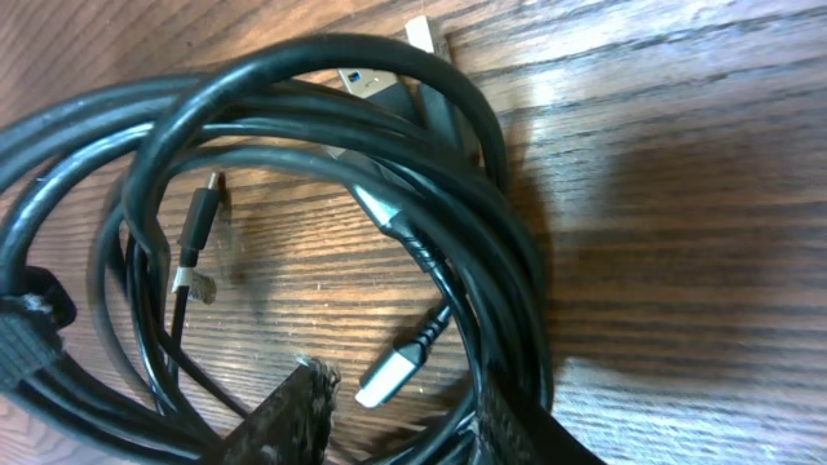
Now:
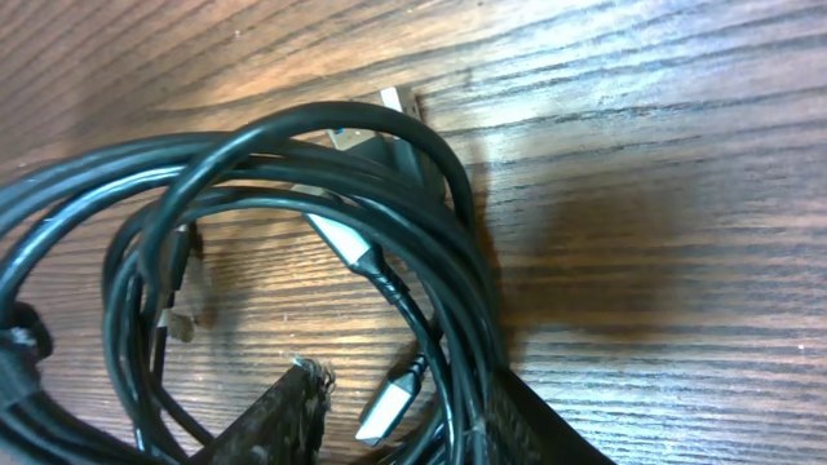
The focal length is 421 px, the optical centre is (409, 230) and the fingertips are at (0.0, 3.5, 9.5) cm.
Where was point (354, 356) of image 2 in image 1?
[390, 329]
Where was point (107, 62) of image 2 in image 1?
[135, 19]
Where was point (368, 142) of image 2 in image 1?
[390, 89]
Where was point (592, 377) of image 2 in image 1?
[669, 364]
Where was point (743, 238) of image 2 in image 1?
out of view
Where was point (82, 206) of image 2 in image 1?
[74, 163]
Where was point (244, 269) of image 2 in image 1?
[276, 234]
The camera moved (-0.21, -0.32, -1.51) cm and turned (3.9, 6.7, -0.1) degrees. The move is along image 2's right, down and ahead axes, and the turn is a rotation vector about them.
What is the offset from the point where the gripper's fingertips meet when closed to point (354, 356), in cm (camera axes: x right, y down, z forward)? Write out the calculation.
In image 1: (390, 329)
Lens distortion: small
Without the rotation = (390, 329) rotated by (-3.9, -6.7, 0.1) degrees = (339, 361)
Shift in x = 339 − 354 = -15 px
Pixels from centre = 339 − 409 = -70 px
Depth = (focal length × move right − pixels from centre × move ahead) / shift = (421 × (-0.21) − (-70) × (-1.51)) / (-15) = (-88.41 − 105.7) / (-15) = -194.11 / (-15) = 12.9 cm
Right of the camera = (x − centre x) × depth / focal length = (354 − 409) × 12.9 / 421 = -1.7 cm
Down from the camera = (y − centre y) × depth / focal length = (356 − 230) × 12.9 / 421 = 3.9 cm
From the fingertips = (right, down, depth) − fingertips = (-1.7, 3.9, 12.9) − (0.0, 3.5, 9.5) = (-1.7, 0.4, 3.4) cm
Would closing now pinch that exact spot? no
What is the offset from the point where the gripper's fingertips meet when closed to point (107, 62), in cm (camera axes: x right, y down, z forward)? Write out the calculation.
In image 1: (135, 19)
Lens distortion: small
Without the rotation = (135, 19) rotated by (-3.9, -6.7, 0.1) degrees = (70, 37)
Shift in x = 70 − 107 = -37 px
Pixels from centre = 70 − 409 = -339 px
Depth = (focal length × move right − pixels from centre × move ahead) / shift = (421 × (-0.21) − (-339) × (-1.51)) / (-37) = (-88.41 − 511.89) / (-37) = -600.3 / (-37) = 16.2 cm
Right of the camera ≈ -11.8 cm
Down from the camera ≈ -6.6 cm
From the fingertips = (right, down, depth) − fingertips = (-11.8, -6.6, 16.2) − (0.0, 3.5, 9.5) = (-11.8, -10.1, 6.7) cm
Would closing now pinch that exact spot? no
